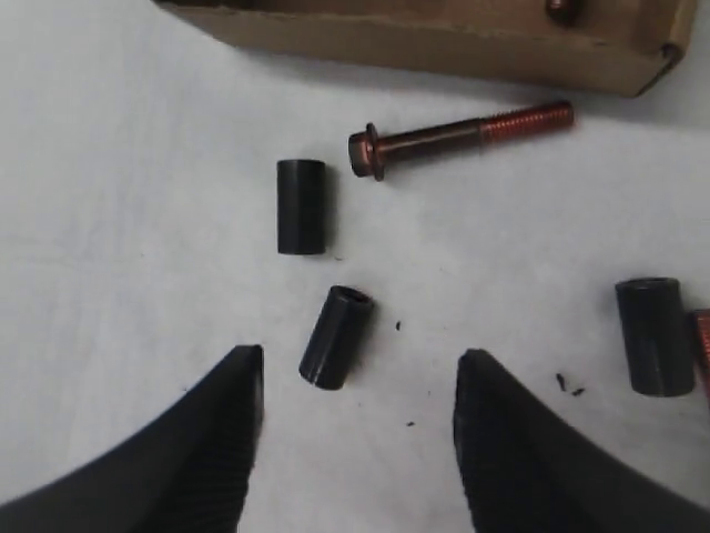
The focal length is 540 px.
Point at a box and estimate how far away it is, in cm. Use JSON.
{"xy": [627, 43], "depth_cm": 13.5}
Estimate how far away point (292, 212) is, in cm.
19.5
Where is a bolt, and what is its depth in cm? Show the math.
Position in the image: (373, 152)
Endpoints: (349, 155), (546, 132)
Apparent span = √((546 - 349)² + (155 - 132)²) = 198 px
Actual span ≈ 6.6 cm
Depth = focal length · actual span / apparent span = 540 · 6.6 / 198 = 18.0 cm
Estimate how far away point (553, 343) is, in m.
0.186
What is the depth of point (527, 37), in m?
0.137
